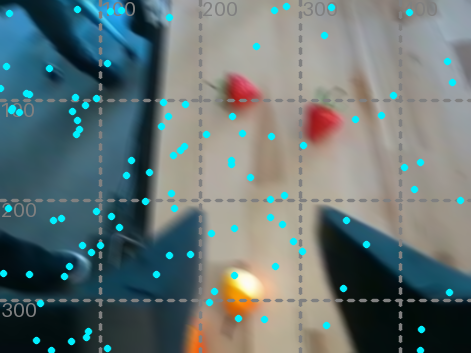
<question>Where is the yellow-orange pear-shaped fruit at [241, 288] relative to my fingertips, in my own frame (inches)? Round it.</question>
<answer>Left 0 inches, down 5 inches and forward 5 inches</answer>
